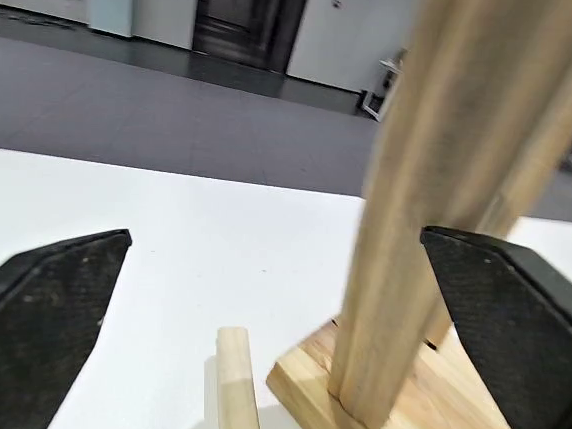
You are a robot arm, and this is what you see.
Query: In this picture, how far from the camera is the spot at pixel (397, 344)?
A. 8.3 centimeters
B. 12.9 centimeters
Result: B. 12.9 centimeters
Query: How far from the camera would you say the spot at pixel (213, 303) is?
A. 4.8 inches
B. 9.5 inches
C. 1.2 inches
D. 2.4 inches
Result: B. 9.5 inches
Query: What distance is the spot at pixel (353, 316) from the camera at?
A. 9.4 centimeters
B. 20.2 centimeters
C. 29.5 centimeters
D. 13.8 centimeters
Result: D. 13.8 centimeters
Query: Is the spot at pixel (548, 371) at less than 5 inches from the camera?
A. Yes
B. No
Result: A. Yes
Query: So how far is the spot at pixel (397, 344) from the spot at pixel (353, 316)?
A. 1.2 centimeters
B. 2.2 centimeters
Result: B. 2.2 centimeters
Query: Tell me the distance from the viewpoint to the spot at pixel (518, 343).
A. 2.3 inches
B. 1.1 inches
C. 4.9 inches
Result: A. 2.3 inches
